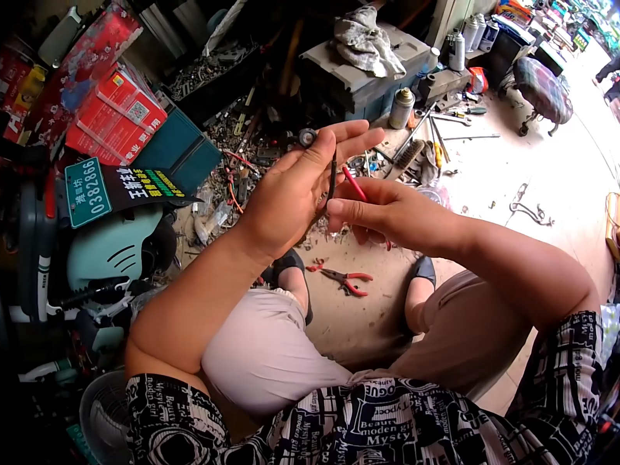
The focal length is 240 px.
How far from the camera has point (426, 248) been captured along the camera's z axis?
0.640 ft

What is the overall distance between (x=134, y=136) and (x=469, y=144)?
1.02m

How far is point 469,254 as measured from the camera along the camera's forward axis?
0.18 m

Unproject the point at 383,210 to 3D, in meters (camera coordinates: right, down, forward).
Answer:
(0.063, -0.019, 0.199)

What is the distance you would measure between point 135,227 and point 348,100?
60.6 cm

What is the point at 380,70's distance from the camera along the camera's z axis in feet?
1.49

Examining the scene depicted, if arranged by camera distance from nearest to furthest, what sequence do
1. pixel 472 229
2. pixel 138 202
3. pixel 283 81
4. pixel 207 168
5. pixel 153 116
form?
pixel 472 229 < pixel 138 202 < pixel 153 116 < pixel 283 81 < pixel 207 168

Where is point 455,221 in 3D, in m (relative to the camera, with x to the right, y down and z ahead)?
(0.128, -0.009, 0.183)

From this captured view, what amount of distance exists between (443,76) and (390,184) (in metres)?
0.72

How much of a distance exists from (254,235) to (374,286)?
0.56 meters

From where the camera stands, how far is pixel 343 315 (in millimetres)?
668

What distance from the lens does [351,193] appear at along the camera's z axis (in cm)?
23.7

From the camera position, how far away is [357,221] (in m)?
0.21

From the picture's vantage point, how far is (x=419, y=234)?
7.46 inches

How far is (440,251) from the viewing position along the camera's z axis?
0.636ft

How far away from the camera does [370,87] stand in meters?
0.49

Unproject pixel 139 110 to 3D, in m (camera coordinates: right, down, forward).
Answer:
(-0.382, -0.262, 0.375)

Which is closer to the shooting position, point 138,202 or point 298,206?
point 298,206

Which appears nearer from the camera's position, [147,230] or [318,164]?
[318,164]

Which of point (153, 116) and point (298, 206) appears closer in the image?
point (298, 206)

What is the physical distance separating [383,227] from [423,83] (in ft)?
2.34

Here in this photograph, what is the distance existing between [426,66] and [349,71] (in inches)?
14.30

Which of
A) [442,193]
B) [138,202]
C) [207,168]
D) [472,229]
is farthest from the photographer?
[207,168]
